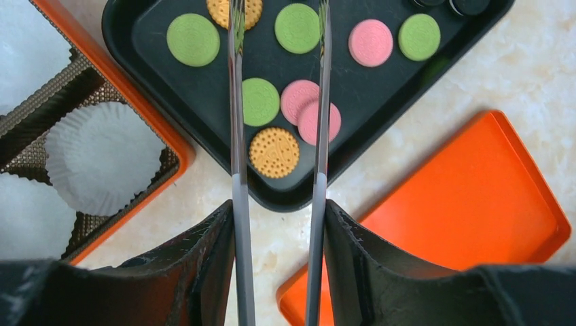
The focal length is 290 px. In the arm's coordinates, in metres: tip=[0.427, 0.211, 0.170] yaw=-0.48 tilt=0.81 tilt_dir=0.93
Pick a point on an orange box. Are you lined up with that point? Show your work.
Orange box: at (68, 28)
Where the gripper would land, going straight down: (259, 175)
Offset right in the picture ~ -0.135 m
Offset up in the picture ~ 0.110 m
Picture right, in the arm's axes = (cos(yaw), sin(yaw)) = (cos(-0.48), sin(-0.48)) = (0.887, -0.462)
Picture up, in the arm's axes = (-sin(yaw), cos(yaw)) = (0.462, 0.887)
Move = offset right * picture right + offset up * picture up = -0.135 * (0.887, -0.462) + 0.110 * (0.462, 0.887) = (-0.069, 0.160) m
Goal = tip + move = (0.427, 0.211) + (-0.069, 0.160) = (0.358, 0.371) m
Length of the move = sqrt((-0.069)**2 + 0.160**2) = 0.174 m
Lined up (within 0.02 m)? 0.174 >= 0.02, so no
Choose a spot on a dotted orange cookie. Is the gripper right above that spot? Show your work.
Dotted orange cookie: at (274, 149)
Where the gripper would land, going straight down: (259, 175)
Offset right in the picture ~ 0.014 m
Offset up in the picture ~ 0.025 m
Picture right, in the arm's axes = (cos(yaw), sin(yaw)) = (cos(-0.48), sin(-0.48)) = (0.887, -0.462)
Picture up, in the arm's axes = (-sin(yaw), cos(yaw)) = (0.462, 0.887)
Move = offset right * picture right + offset up * picture up = 0.014 * (0.887, -0.462) + 0.025 * (0.462, 0.887) = (0.024, 0.016) m
Goal = tip + move = (0.427, 0.211) + (0.024, 0.016) = (0.451, 0.227) m
Length of the move = sqrt(0.024**2 + 0.016**2) = 0.029 m
Lined up (within 0.02 m)? 0.029 >= 0.02, so no
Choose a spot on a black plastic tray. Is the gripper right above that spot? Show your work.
Black plastic tray: at (375, 93)
Where the gripper would land, going straight down: (259, 175)
Offset right in the picture ~ 0.120 m
Offset up in the picture ~ 0.084 m
Picture right, in the arm's axes = (cos(yaw), sin(yaw)) = (cos(-0.48), sin(-0.48)) = (0.887, -0.462)
Picture up, in the arm's axes = (-sin(yaw), cos(yaw)) = (0.462, 0.887)
Move = offset right * picture right + offset up * picture up = 0.120 * (0.887, -0.462) + 0.084 * (0.462, 0.887) = (0.145, 0.019) m
Goal = tip + move = (0.427, 0.211) + (0.145, 0.019) = (0.572, 0.230) m
Length of the move = sqrt(0.145**2 + 0.019**2) = 0.146 m
Lined up (within 0.02 m)? 0.146 >= 0.02, so no
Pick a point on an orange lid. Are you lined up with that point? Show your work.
Orange lid: at (471, 214)
Where the gripper would land, going straight down: (259, 175)
Offset right in the picture ~ 0.249 m
Offset up in the picture ~ -0.051 m
Picture right, in the arm's axes = (cos(yaw), sin(yaw)) = (cos(-0.48), sin(-0.48)) = (0.887, -0.462)
Picture up, in the arm's axes = (-sin(yaw), cos(yaw)) = (0.462, 0.887)
Move = offset right * picture right + offset up * picture up = 0.249 * (0.887, -0.462) + (-0.051) * (0.462, 0.887) = (0.197, -0.160) m
Goal = tip + move = (0.427, 0.211) + (0.197, -0.160) = (0.624, 0.051) m
Length of the move = sqrt(0.197**2 + (-0.160)**2) = 0.254 m
Lined up (within 0.02 m)? 0.254 >= 0.02, so no
